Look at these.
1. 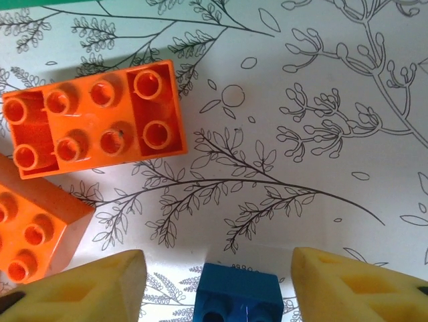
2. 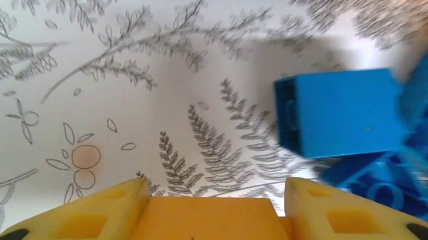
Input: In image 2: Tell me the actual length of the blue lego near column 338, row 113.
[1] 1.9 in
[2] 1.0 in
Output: 1
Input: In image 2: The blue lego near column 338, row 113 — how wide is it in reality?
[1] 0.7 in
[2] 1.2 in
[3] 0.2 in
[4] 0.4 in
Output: 2
